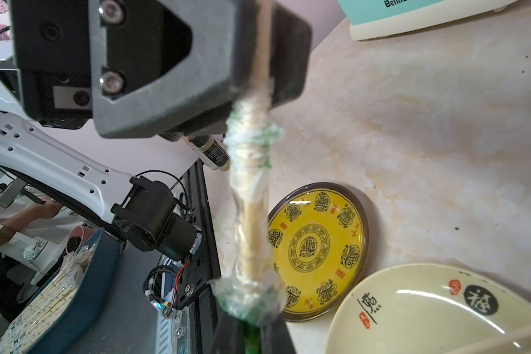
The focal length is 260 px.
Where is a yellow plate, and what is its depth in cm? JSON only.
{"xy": [319, 231], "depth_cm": 30.4}
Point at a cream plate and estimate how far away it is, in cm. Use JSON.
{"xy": [416, 311], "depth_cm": 19.6}
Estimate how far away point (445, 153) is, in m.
0.262
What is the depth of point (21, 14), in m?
0.095
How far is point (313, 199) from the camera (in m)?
0.335
